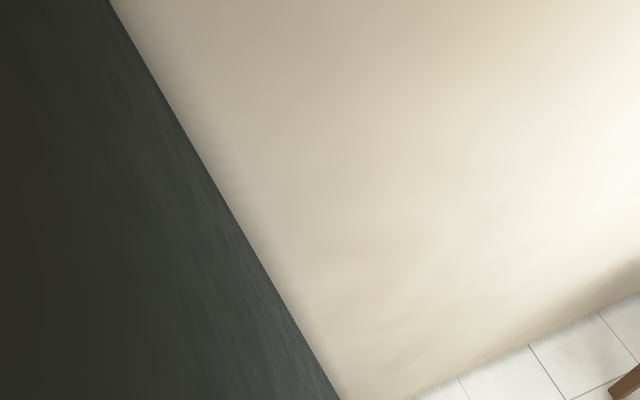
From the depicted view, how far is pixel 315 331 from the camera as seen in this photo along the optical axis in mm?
1195

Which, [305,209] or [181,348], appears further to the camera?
[305,209]

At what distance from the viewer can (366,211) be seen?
0.875m

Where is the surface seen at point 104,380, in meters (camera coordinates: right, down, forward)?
(-0.071, 0.059, 0.157)

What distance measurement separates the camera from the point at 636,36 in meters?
0.780

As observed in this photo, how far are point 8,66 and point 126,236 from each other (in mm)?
89

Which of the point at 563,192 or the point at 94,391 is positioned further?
the point at 563,192

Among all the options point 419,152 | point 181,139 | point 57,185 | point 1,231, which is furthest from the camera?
point 419,152

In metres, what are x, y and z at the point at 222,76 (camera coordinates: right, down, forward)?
(-0.114, -0.144, 0.554)

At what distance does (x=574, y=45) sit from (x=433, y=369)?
1469 millimetres

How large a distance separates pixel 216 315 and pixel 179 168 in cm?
16.2

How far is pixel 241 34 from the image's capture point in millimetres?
524

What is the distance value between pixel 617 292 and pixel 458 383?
787 millimetres

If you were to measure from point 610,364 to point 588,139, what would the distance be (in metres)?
1.535

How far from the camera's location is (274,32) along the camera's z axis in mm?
537

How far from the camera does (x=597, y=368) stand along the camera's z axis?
6.739 ft

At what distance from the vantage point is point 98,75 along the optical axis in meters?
0.304

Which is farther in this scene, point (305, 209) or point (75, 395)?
point (305, 209)

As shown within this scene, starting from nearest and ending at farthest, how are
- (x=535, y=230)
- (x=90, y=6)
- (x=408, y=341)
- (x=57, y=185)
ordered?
(x=57, y=185) < (x=90, y=6) < (x=535, y=230) < (x=408, y=341)

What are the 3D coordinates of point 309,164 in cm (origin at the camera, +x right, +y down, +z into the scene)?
(-1.6, -5.4, 72.3)

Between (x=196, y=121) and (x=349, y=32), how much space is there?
0.216 metres

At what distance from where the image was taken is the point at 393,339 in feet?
4.765

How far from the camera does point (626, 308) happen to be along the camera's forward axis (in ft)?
7.137
